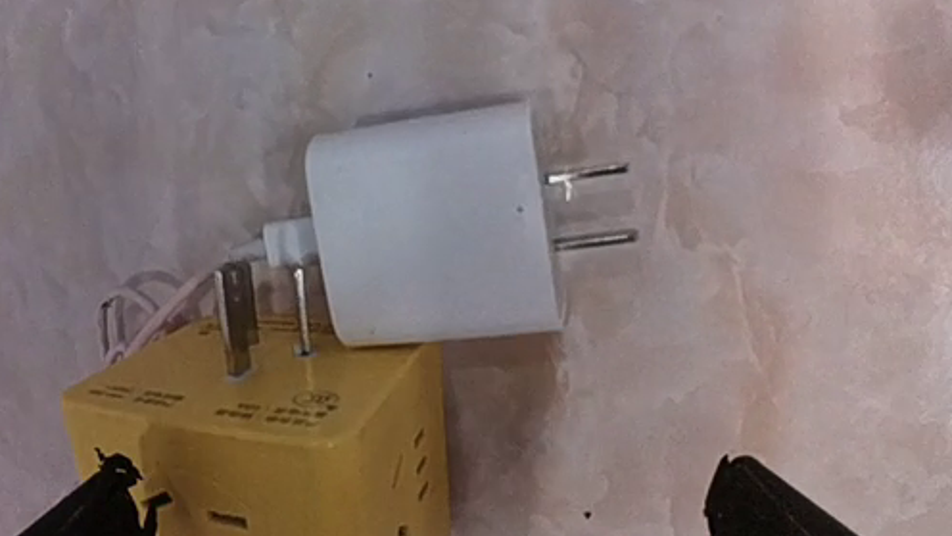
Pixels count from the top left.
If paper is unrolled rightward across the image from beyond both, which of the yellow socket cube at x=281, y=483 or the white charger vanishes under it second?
The white charger

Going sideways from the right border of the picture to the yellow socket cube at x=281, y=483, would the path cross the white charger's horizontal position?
Yes

